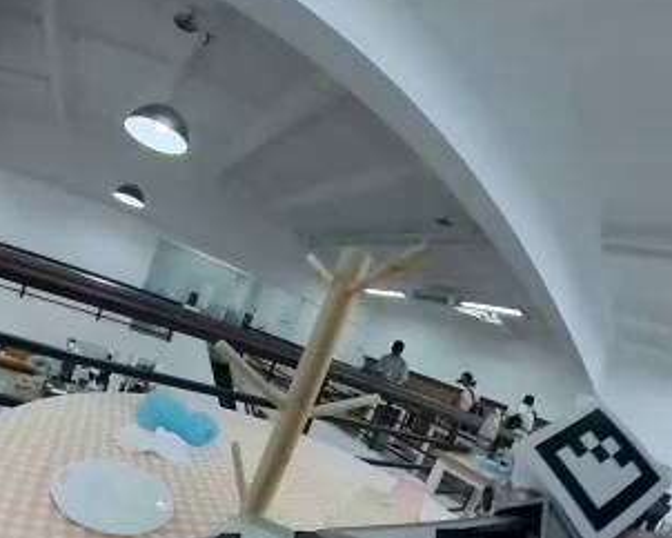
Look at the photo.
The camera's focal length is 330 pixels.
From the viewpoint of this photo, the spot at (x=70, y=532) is 19 cm away.
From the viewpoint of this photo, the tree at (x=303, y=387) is 22 cm away.
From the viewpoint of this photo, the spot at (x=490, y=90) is 201 cm away.
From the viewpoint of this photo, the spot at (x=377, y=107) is 162 cm away.
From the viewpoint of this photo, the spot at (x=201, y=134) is 511 cm away.
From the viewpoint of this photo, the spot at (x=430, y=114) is 159 cm away.
